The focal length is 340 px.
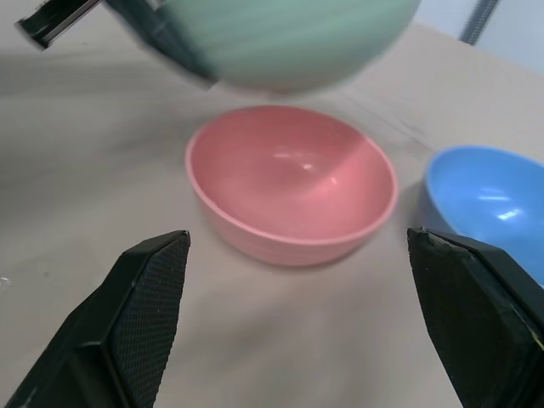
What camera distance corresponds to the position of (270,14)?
0.461 feet

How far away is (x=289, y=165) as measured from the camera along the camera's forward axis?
26.9 cm

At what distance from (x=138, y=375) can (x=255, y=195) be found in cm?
18.8

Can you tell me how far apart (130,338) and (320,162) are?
0.736 ft

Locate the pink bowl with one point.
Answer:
[289, 195]

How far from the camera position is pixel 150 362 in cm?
7.1

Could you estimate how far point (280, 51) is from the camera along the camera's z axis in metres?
0.15

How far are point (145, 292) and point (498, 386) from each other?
0.07 metres

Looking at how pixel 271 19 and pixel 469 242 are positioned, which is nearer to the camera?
pixel 469 242

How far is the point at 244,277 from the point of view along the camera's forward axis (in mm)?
203

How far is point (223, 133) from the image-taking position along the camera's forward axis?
23.6 cm

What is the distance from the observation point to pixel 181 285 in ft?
0.31

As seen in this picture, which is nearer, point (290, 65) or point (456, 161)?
point (290, 65)

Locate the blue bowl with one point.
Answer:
(485,204)

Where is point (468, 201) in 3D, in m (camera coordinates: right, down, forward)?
(0.152, -0.002, 0.252)

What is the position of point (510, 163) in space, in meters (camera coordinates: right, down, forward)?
(0.183, -0.030, 0.249)

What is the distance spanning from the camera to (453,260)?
0.07 m

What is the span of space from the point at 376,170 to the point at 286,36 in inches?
4.85

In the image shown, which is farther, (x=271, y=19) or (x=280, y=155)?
(x=280, y=155)
